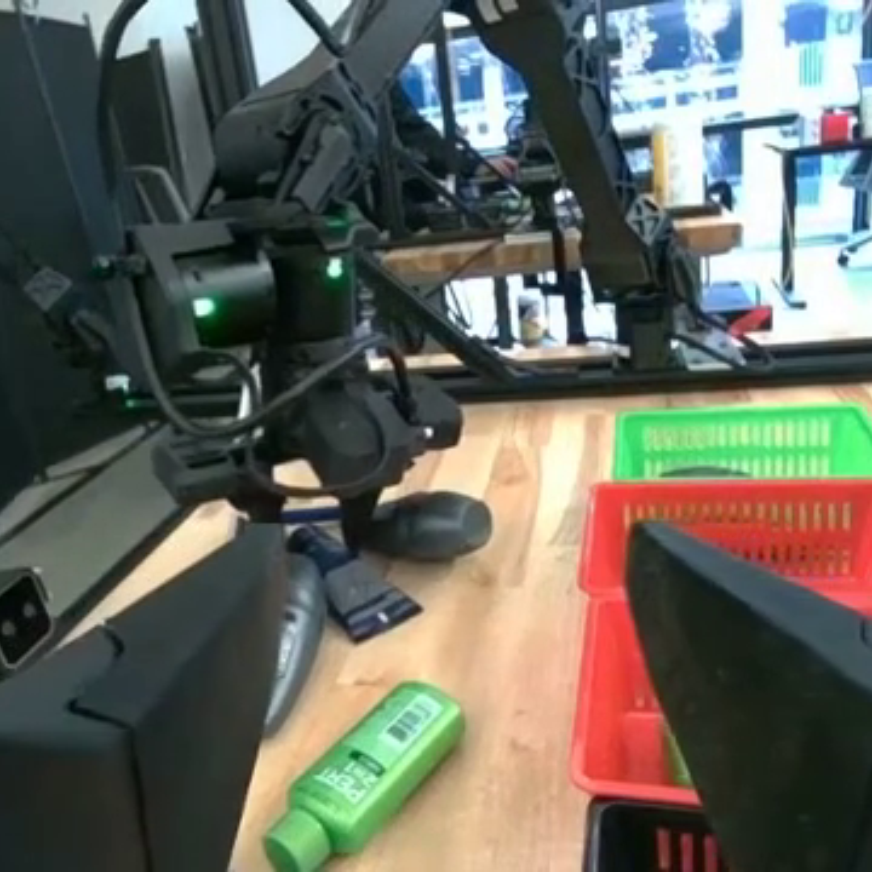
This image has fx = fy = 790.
Pointing the fingers straight at the black basket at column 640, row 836 calls for a shift of 0.06 metres to the right and 0.15 metres down.
To reach the bright green bottle at column 350, row 790, the hand has to go left.
The bright green bottle at column 350, row 790 lies ahead of the gripper tips, along the gripper axis, by 0.14 metres.
For the jaws to point directly at the bright green bottle at column 350, row 790, the camera frame direction is down.
Moving straight along its axis, the tool tip reaches the level of the black basket after 0.09 metres.
